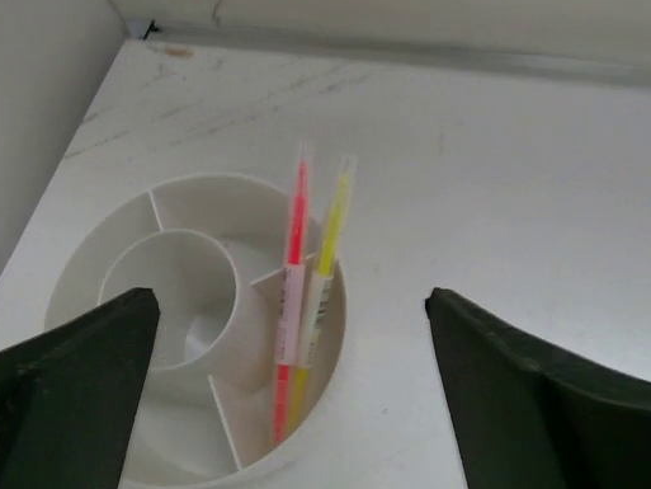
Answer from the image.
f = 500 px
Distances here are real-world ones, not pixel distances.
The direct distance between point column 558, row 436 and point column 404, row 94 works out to 33.4 cm.
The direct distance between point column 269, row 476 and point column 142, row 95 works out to 31.3 cm.
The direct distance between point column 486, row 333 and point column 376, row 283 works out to 21.3 cm.
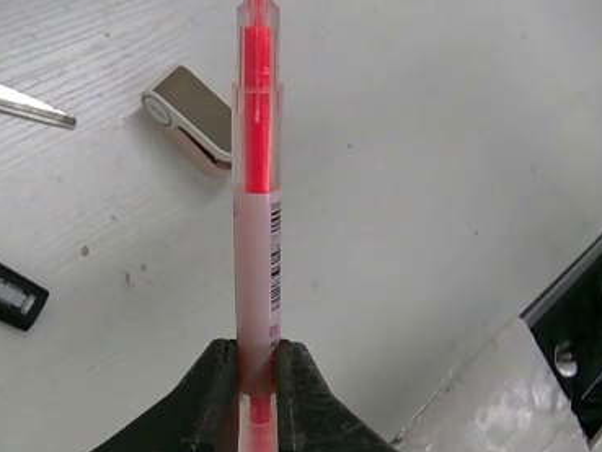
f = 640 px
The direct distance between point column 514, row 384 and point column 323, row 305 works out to 17.4 cm.
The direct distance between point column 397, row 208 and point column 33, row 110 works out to 24.3 cm.
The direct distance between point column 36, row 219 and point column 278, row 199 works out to 23.9 cm.
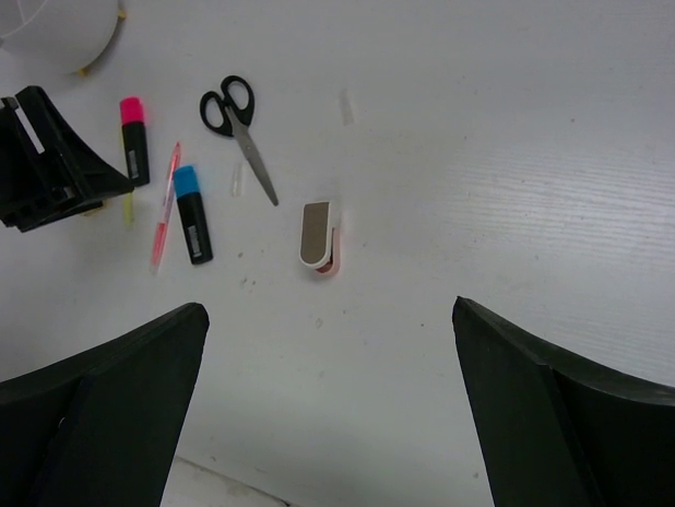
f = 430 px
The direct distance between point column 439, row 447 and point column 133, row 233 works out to 38.3 cm.
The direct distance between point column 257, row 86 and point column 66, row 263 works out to 30.5 cm.
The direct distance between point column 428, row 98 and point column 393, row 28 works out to 8.6 cm.
